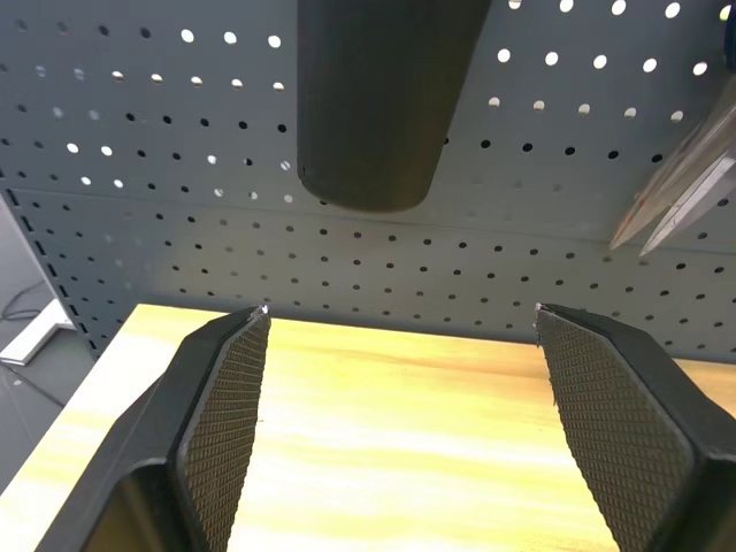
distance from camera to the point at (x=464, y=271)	315 mm.
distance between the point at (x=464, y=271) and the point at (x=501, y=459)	123 mm.
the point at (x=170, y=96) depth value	252 mm.
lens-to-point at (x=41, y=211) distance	335 mm.
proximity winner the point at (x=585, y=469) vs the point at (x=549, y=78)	The point at (x=585, y=469).
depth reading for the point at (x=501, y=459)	280 mm.
